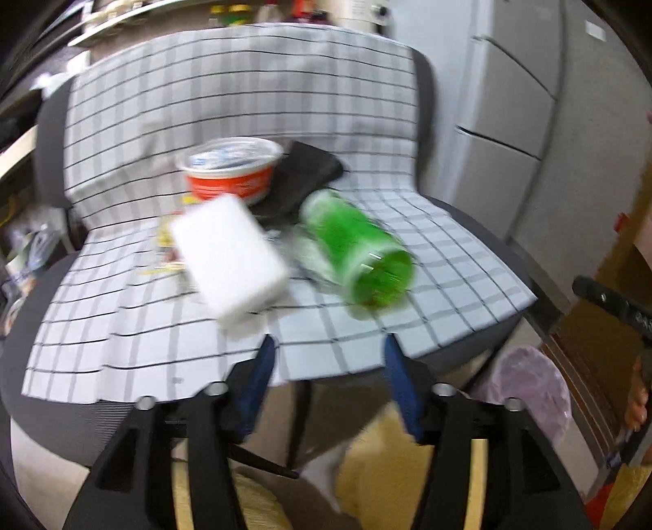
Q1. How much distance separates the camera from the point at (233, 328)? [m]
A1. 0.201 m.

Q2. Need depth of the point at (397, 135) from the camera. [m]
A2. 0.434 m.

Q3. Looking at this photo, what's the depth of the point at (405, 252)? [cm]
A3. 20.2 cm.

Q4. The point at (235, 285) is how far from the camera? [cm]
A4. 17.6 cm.

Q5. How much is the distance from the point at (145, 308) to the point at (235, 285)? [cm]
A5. 13.1 cm.

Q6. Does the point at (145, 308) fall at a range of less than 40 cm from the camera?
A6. Yes.

